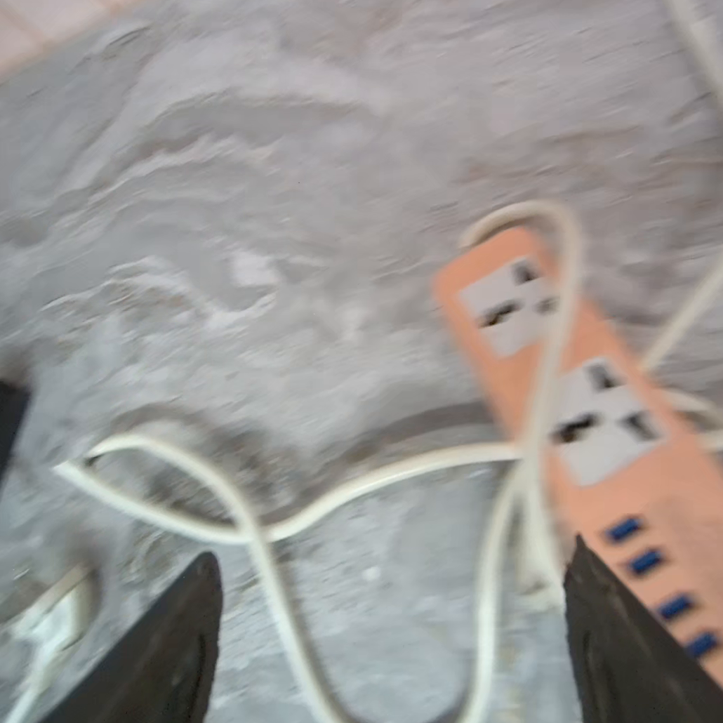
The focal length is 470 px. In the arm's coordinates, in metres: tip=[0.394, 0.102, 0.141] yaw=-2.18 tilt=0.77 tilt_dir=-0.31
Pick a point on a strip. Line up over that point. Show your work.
Strip: at (647, 479)
Spot straight below the gripper: (479, 508)
Offset right in the image: about 0.062 m
Offset up in the image: about 0.015 m
Image right, in the arm's axes = (cos(yaw), sin(yaw)) = (cos(-2.18), sin(-2.18)) = (-0.572, -0.820)
Image up, in the arm's axes = (-sin(yaw), cos(yaw)) = (0.820, -0.572)
Move = offset right * image right + offset up * image up = 0.062 * (-0.572, -0.820) + 0.015 * (0.820, -0.572) = (-0.023, -0.059) m
New position = tip + move = (0.394, 0.102) + (-0.023, -0.059) = (0.371, 0.043) m
Length of the move = sqrt((-0.023)^2 + (-0.059)^2) = 0.063 m
Lined up before moving (within 0.02 m)? 0.063 >= 0.02, so no
